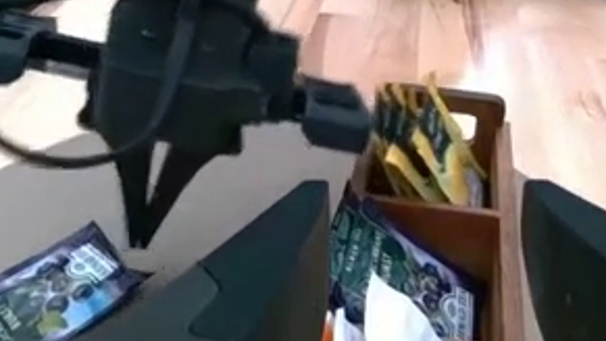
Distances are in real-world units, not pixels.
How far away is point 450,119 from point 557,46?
25.5 centimetres

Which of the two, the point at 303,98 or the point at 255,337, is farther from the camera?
the point at 303,98

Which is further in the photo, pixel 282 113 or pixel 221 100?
pixel 282 113

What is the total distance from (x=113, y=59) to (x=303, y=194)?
16.2cm

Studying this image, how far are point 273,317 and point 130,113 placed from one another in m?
0.189

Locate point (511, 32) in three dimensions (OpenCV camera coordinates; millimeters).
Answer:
(183, -121, 569)

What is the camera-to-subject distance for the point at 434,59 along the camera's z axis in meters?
0.528

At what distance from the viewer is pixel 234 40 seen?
25.1cm

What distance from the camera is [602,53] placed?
1.773ft

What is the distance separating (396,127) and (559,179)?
0.436 ft

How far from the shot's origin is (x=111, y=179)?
1.321 ft

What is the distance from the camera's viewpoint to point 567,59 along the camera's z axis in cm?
52.9

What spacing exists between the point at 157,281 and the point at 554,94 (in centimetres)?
31.6

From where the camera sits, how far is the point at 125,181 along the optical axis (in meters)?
0.311

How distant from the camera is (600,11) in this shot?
1.999ft

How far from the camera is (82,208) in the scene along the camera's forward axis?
0.382m

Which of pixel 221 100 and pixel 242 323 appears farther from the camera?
pixel 221 100

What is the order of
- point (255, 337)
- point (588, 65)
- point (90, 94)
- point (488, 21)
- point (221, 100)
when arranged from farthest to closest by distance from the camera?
point (488, 21) > point (588, 65) > point (90, 94) > point (221, 100) > point (255, 337)

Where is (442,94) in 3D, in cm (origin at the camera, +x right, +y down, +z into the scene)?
(7.5, -4.1, 35.5)

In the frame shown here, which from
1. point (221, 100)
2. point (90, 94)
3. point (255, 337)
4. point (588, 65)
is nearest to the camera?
point (255, 337)

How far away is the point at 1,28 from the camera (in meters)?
0.278

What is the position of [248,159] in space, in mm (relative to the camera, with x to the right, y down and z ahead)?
(-32, -8, 419)

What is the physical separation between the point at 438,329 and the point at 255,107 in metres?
0.116
